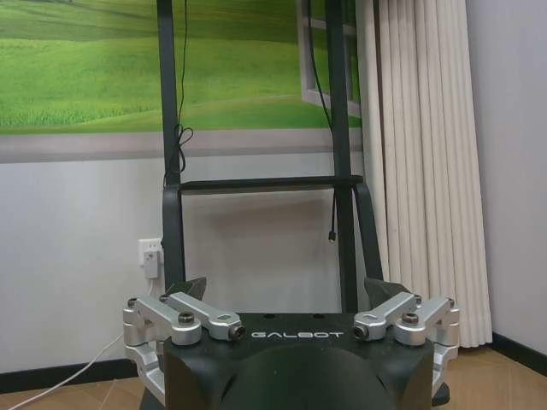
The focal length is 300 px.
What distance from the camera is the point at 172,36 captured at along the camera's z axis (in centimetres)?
75.1

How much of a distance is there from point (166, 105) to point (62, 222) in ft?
1.427

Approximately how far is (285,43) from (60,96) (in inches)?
25.74

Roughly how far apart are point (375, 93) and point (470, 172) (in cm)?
36.4

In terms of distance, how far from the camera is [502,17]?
0.809m

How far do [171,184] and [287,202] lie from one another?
343 mm

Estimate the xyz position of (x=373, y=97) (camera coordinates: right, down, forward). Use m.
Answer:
(0.290, -0.268, 0.838)

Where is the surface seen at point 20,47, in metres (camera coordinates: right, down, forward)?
(-0.669, -0.385, 0.788)

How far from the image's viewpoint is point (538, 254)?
0.753 m

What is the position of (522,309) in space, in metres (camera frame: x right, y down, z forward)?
(0.686, 0.323, 0.801)

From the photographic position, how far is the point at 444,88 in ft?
2.805

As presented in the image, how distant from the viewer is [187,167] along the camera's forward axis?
0.859 meters

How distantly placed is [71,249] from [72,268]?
52 millimetres

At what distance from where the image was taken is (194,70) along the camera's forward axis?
0.858 m

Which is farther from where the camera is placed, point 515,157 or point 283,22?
point 283,22

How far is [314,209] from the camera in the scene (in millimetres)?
914

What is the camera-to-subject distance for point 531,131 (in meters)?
0.754

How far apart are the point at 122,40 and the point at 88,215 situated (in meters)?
0.500

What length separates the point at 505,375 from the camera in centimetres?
77.1
